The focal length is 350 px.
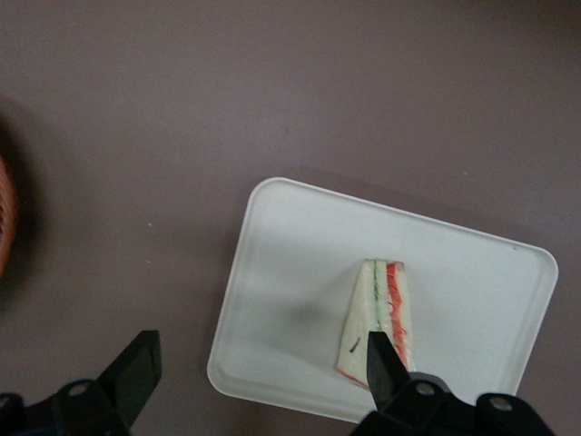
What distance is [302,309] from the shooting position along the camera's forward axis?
0.417m

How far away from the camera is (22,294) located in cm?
40.0

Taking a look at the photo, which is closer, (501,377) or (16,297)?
(16,297)

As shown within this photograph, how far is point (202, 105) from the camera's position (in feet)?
1.264

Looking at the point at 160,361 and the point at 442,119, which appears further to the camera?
the point at 442,119

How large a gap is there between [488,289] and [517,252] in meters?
0.056

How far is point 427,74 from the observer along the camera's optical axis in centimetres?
39.2

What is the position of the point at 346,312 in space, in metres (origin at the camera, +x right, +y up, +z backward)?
(0.064, -0.108, -0.420)

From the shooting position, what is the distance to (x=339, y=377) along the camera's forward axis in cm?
42.7

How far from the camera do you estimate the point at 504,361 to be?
0.433 meters

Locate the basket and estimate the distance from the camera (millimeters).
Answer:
(4, 218), 334 millimeters

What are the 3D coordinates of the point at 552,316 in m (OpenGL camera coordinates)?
(0.322, -0.116, -0.434)

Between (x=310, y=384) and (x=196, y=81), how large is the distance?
376mm

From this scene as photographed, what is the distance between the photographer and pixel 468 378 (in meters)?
0.434

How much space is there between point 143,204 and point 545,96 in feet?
1.553

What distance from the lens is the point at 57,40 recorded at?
37.0 cm

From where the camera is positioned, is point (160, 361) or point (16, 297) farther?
point (16, 297)

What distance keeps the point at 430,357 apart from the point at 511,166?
247 millimetres
